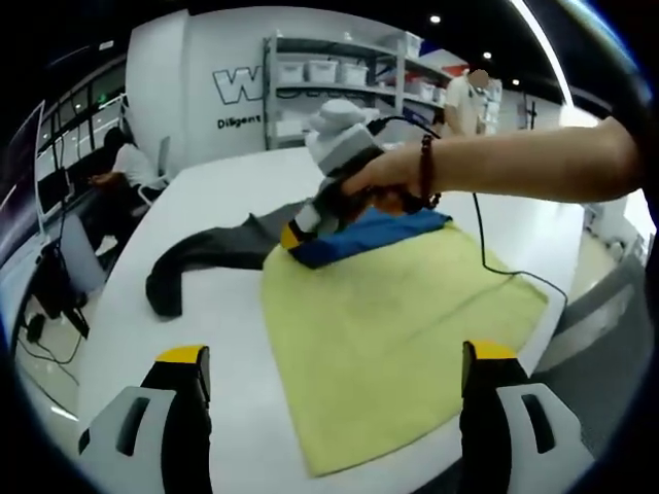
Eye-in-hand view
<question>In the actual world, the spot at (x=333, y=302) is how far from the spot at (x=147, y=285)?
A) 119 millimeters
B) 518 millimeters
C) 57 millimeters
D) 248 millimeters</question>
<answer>D</answer>
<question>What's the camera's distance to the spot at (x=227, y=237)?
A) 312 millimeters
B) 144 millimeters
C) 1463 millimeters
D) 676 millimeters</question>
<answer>A</answer>
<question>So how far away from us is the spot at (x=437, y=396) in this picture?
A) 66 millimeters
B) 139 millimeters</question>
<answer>B</answer>
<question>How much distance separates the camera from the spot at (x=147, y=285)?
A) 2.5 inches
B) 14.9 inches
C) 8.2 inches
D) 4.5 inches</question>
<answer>C</answer>
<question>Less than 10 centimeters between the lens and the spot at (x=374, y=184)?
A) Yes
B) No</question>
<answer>B</answer>
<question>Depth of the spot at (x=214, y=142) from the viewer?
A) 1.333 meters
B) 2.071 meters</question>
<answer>B</answer>
